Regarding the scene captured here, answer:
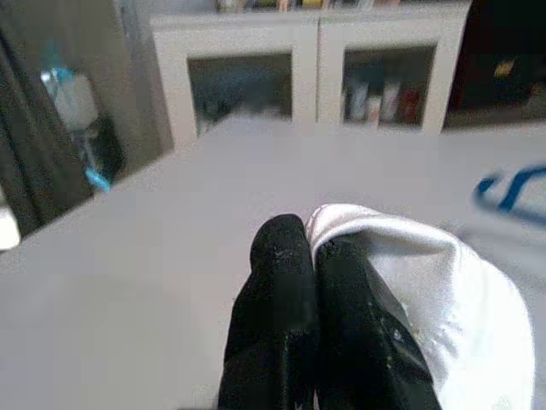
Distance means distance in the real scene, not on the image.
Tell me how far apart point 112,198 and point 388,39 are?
2.440ft

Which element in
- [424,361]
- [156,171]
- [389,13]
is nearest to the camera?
[424,361]

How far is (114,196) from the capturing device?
43.9 centimetres

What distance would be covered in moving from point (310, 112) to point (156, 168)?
1.649 ft

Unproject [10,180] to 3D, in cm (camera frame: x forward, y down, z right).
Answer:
(103.4, -7.1, -77.8)

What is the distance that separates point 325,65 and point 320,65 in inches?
0.51

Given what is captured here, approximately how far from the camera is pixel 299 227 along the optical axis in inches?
3.30

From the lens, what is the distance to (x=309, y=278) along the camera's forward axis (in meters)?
0.068

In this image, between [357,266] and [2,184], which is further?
[2,184]

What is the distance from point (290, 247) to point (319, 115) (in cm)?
86.9

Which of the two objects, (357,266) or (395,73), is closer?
(357,266)

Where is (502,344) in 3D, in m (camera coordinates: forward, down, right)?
(0.080, 0.032, 0.053)

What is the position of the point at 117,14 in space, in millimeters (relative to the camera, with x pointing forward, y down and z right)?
(1092, -600, -489)

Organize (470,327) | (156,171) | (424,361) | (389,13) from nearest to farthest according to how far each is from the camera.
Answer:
(424,361) < (470,327) < (156,171) < (389,13)

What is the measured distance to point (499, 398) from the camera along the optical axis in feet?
0.254

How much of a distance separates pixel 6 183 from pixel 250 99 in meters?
0.776

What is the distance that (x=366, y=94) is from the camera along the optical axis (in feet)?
3.292

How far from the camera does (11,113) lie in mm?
959

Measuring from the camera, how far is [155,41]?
2.486 ft

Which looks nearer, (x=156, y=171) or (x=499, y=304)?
(x=499, y=304)

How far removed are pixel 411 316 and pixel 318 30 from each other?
33.39 inches

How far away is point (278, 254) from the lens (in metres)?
0.072

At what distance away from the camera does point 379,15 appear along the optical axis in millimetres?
817
